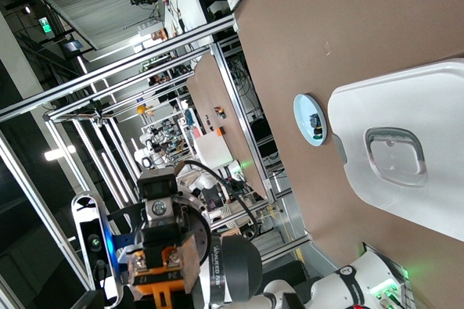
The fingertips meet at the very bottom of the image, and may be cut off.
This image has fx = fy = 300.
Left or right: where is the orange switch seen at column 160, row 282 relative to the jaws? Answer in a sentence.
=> Relative to my fingers, the orange switch seen at column 160, row 282 is on my left.
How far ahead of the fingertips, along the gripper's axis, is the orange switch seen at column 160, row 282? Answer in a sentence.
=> The forward distance from the fingertips along the gripper's axis to the orange switch seen at column 160, row 282 is 1.4 centimeters.
